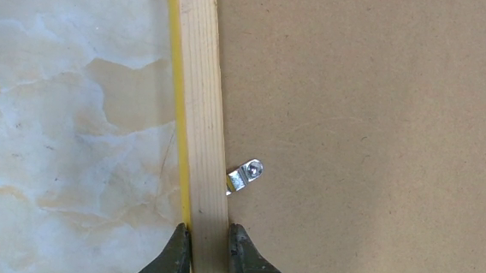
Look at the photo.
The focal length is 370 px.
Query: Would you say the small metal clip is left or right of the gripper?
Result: Right.
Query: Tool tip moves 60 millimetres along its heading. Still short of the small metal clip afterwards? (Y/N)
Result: N.
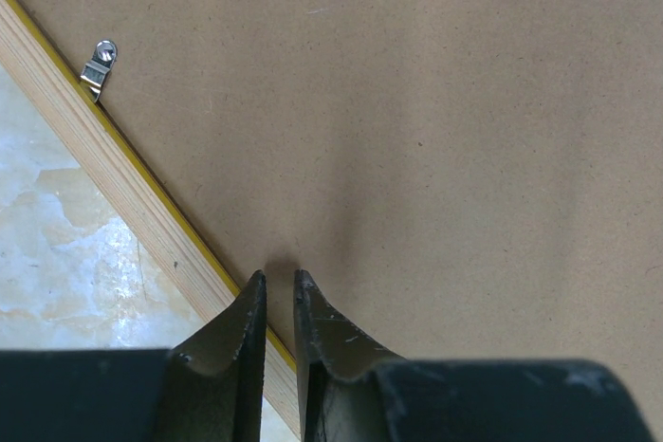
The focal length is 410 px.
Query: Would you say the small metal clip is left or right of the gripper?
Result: Left.
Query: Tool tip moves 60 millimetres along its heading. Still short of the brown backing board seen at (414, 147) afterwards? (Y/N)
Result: N.
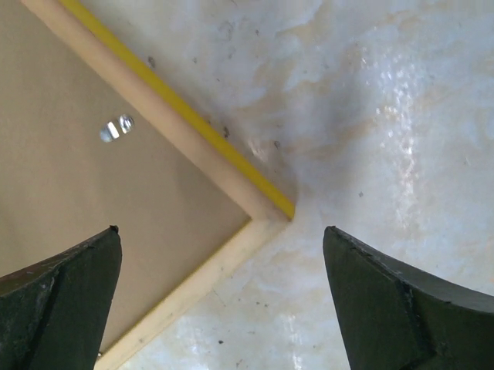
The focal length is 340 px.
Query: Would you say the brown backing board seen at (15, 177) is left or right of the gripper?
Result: Left.
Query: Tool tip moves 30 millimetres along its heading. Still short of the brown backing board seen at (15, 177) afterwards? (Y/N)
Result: Y.
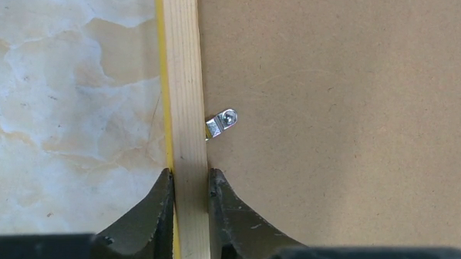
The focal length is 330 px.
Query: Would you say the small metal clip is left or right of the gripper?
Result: Right.
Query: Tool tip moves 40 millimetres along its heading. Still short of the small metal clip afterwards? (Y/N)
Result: N.
